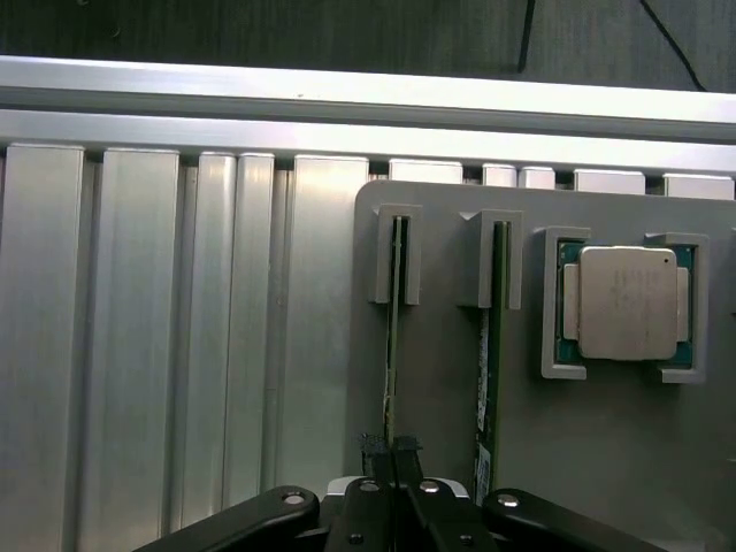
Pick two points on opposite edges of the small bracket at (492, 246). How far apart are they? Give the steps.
Physical size ≈ 3.4 cm
Edge pixels: (490, 306), (494, 211)
Size in pixels = √((494 − 490)² + (306 − 211)²) = 95 px
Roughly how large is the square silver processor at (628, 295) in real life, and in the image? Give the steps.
Physical size ≈ 4.3 cm
Edge pixels: (628, 247), (628, 360)
Size in pixels = 360 − 247 = 113 px
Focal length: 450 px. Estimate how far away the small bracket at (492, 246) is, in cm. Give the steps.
Depth = focal length × physical size / size in pixels = 450 × 3.4 / 95 = 16.1 cm
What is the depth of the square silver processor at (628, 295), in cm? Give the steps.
Depth = focal length × physical size / size in pixels = 450 × 4.3 / 113 = 17.1 cm
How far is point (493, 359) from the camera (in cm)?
16.2
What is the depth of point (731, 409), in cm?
18.5
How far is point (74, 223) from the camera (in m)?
0.18
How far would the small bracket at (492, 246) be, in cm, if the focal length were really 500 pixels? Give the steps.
Depth = focal length × physical size / size in pixels = 500 × 3.4 / 95 = 17.9 cm
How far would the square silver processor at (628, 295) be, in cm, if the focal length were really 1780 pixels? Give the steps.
Depth = focal length × physical size / size in pixels = 1780 × 4.3 / 113 = 67.7 cm
